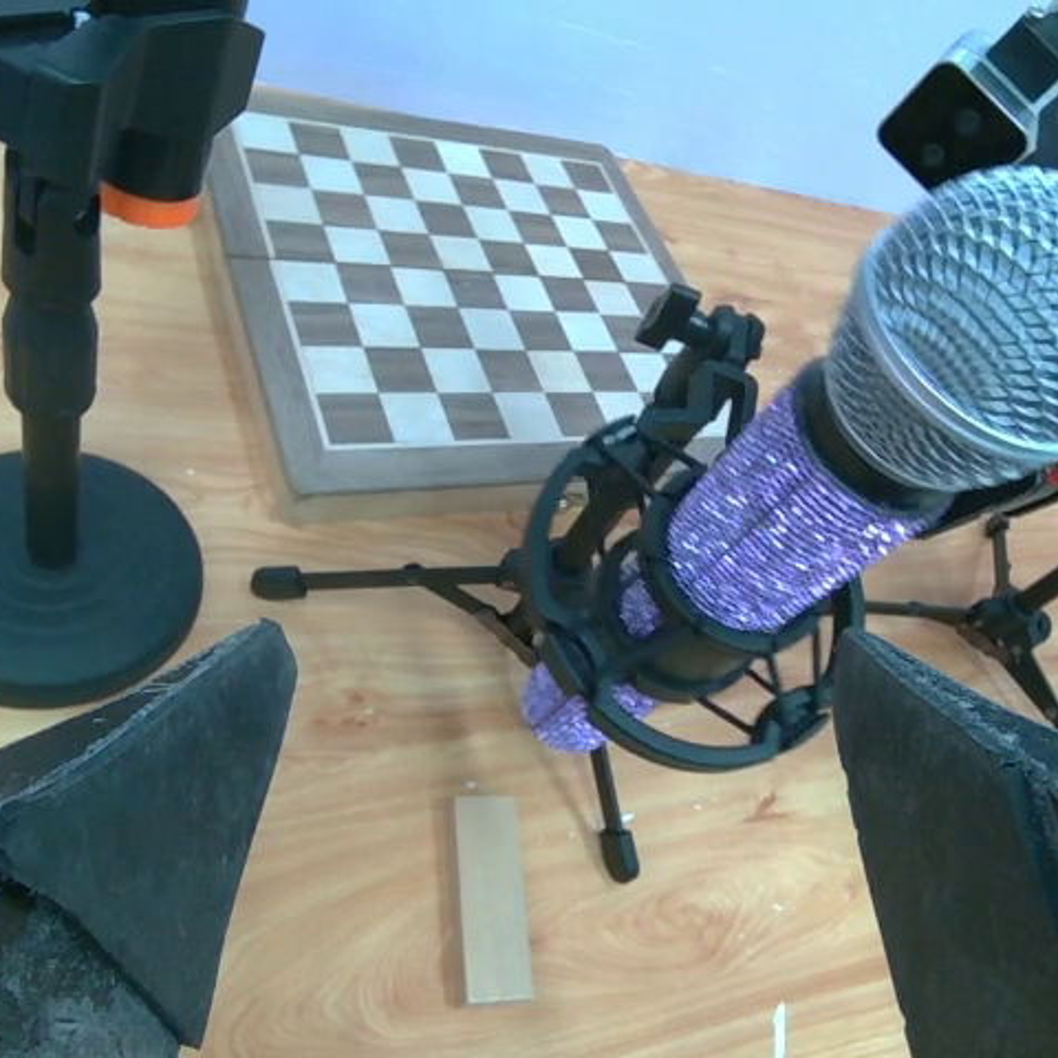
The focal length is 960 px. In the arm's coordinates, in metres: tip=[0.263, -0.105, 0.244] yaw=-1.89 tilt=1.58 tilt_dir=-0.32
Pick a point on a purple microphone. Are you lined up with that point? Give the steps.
Purple microphone: pixel (979, 373)
Going straight down, the gripper lands at: (295, 1002)
Gap right in the picture: about 0.089 m
Gap up in the picture: about 0.079 m
Picture right, in the arm's axes = (cos(yaw), sin(yaw)) = (cos(-1.89), sin(-1.89)) = (-0.314, -0.949)
Picture up, in the arm's axes = (-sin(yaw), cos(yaw)) = (0.949, -0.314)
Move = gap right * picture right + gap up * picture up = 0.089 * (-0.314, -0.949) + 0.079 * (0.949, -0.314) = (0.047, -0.109) m
Target = tip + move = (0.263, -0.105) + (0.047, -0.109) = (0.310, -0.214) m
Length of the move = sqrt(0.047^2 + (-0.109)^2) = 0.119 m
Lined up (within 0.02 m)? 0.119 >= 0.02, so no
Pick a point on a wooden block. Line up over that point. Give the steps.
Wooden block: pixel (492, 909)
Going straight down, the gripper lands at: (295, 1002)
Gap right in the picture: about 0.065 m
Gap up in the picture: about 0.036 m
Picture right, in the arm's axes = (cos(yaw), sin(yaw)) = (cos(-1.89), sin(-1.89)) = (-0.314, -0.949)
Picture up, in the arm's axes = (-sin(yaw), cos(yaw)) = (0.949, -0.314)
Move = gap right * picture right + gap up * picture up = 0.065 * (-0.314, -0.949) + 0.036 * (0.949, -0.314) = (0.014, -0.073) m
Target = tip + move = (0.263, -0.105) + (0.014, -0.073) = (0.277, -0.178) m
Length of the move = sqrt(0.014^2 + (-0.073)^2) = 0.074 m
Lined up before the move (within 0.02 m)? 0.074 >= 0.02, so no
